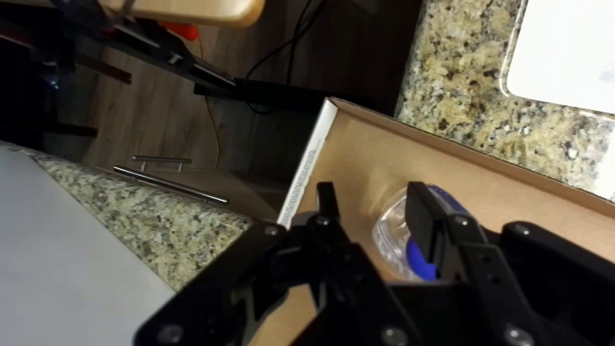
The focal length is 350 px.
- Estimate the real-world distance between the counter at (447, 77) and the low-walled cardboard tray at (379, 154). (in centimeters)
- 10.3 cm
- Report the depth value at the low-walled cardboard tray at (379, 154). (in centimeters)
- 37.1 cm
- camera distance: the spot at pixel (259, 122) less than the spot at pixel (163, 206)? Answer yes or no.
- no
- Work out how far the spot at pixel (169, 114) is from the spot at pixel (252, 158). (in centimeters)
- 41.0 cm
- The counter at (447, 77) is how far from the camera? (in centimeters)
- 35.8 cm
